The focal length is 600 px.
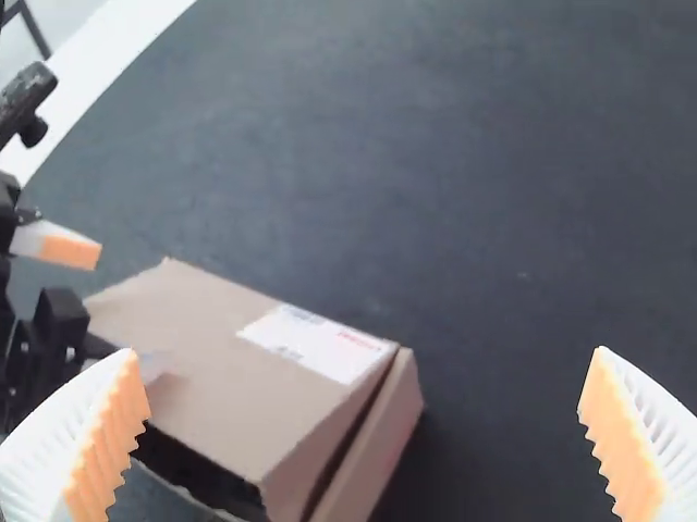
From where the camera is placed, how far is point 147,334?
12.29 inches

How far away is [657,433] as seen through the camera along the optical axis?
9.8cm

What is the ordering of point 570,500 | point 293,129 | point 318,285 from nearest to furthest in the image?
1. point 570,500
2. point 318,285
3. point 293,129

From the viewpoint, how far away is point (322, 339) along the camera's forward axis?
0.319 metres

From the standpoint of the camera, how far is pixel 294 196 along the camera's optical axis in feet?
1.681

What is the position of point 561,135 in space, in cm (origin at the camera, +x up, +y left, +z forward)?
(12.6, -18.5, 50.3)

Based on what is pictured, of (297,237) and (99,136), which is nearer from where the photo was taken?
(297,237)

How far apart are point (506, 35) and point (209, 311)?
1.542 ft

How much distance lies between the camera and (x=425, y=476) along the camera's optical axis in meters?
0.357

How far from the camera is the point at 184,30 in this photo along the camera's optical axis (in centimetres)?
74.3

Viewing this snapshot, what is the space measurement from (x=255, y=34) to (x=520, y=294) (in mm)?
485

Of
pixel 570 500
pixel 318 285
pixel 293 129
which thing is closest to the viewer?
pixel 570 500

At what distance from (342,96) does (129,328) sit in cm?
35.8

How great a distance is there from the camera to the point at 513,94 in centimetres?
54.4

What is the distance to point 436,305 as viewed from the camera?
0.427 meters

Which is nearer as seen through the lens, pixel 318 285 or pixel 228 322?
pixel 228 322

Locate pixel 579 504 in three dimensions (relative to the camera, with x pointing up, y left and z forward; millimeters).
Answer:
(-144, -139, 324)

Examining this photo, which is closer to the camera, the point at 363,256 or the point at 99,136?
the point at 363,256

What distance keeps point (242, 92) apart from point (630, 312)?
0.453 m

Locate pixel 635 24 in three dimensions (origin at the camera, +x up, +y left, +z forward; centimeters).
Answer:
(30.7, -34.2, 59.8)

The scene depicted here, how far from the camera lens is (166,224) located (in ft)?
1.714

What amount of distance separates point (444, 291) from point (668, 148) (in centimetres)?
26.3

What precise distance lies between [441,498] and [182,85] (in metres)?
0.542
